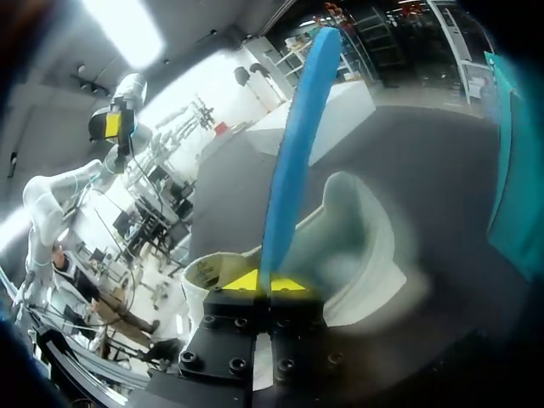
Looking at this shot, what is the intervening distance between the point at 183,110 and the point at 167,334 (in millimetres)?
2223

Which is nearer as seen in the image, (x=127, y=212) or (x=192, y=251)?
(x=192, y=251)

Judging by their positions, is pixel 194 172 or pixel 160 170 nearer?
pixel 160 170

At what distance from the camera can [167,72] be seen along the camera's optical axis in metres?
3.054

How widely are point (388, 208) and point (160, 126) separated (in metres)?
1.608

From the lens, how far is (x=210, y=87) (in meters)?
3.638

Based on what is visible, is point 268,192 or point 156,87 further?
point 156,87

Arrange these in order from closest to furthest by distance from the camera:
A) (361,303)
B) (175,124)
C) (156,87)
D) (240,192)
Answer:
(361,303) → (240,192) → (175,124) → (156,87)

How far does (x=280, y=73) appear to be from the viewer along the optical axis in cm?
397.2

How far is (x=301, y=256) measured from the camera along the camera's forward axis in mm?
137

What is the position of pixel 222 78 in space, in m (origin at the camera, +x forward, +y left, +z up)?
(3.638, 1.124, 3.246)

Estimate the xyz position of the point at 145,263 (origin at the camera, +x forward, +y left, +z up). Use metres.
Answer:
(3.092, 2.598, -1.246)

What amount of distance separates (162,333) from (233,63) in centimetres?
560.5

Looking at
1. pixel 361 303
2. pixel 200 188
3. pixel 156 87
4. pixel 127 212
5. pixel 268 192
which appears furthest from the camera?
pixel 127 212

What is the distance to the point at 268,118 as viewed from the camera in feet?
1.898

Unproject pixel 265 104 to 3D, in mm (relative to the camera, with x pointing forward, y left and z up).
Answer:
(4280, 22, 2738)

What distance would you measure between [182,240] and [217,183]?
1.348 meters

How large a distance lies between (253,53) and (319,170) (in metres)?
5.185

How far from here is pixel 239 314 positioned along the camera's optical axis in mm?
69

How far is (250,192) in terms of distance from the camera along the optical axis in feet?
1.570

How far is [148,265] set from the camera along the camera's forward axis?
2.926m

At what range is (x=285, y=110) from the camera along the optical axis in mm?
527

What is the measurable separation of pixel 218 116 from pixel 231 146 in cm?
347.3
